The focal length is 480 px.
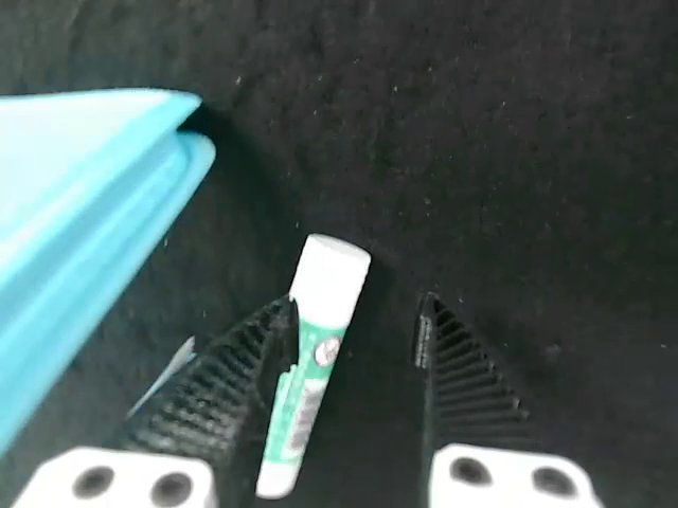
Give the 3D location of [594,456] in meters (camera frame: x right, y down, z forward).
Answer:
(0.080, 0.064, 0.147)

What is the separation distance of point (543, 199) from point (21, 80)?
0.181 m

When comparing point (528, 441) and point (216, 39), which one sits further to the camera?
point (216, 39)

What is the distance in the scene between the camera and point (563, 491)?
0.075 m

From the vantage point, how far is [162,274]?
0.172 m

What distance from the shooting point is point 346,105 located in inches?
5.83

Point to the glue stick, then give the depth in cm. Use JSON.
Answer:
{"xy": [307, 372], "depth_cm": 13.5}

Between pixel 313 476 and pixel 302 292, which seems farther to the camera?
pixel 313 476

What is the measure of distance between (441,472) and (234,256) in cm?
10.7

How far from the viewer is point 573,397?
0.146 m

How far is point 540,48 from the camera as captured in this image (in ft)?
0.438

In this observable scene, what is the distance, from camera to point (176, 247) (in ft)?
0.554

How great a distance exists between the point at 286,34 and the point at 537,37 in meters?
0.073

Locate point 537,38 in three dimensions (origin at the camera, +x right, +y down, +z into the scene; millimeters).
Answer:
(57, -58, 133)

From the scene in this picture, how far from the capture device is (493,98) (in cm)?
13.8

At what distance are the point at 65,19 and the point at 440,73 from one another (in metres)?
0.128

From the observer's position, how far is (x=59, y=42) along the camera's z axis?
6.55 inches
